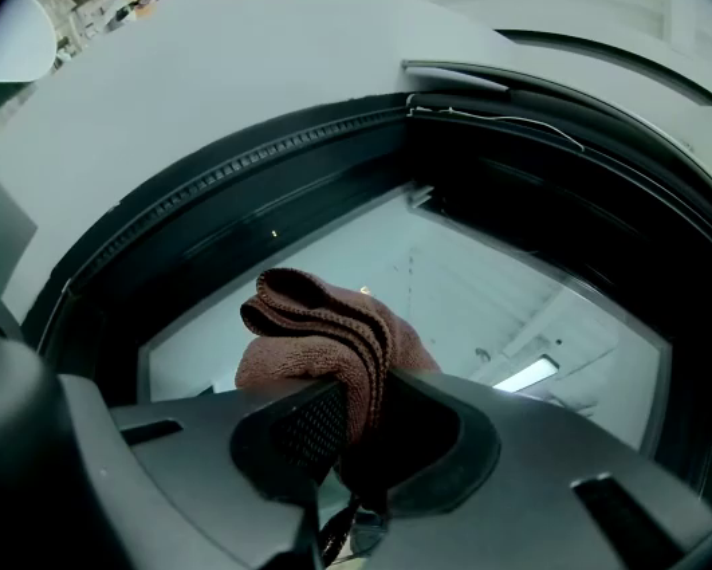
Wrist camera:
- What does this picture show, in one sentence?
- It shows a close-up view of a gripper pinching a brownish cloth in front of a glossy, black-framed surface.
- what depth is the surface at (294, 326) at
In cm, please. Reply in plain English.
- The estimated depth of the surface at (294, 326) from the camera is 10.5 cm.
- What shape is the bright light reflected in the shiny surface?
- It is a long, narrow strip.
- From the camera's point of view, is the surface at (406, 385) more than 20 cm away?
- no
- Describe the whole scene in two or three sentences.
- A dark gripper holds a folded reddish-brown cloth between its two fingers. Behind the cloth is a shiny, reflective surface surrounded by a black frame, with a bright light reflected in it. Pale surfaces lie outside the frame, and some blurry clutter is visible in the top-left corner.
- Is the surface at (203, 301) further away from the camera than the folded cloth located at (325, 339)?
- yes
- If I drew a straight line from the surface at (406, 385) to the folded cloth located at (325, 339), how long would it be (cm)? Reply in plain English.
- The folded cloth located at (325, 339) lies at a distance from the surface at (406, 385) of about 4.3 cm.
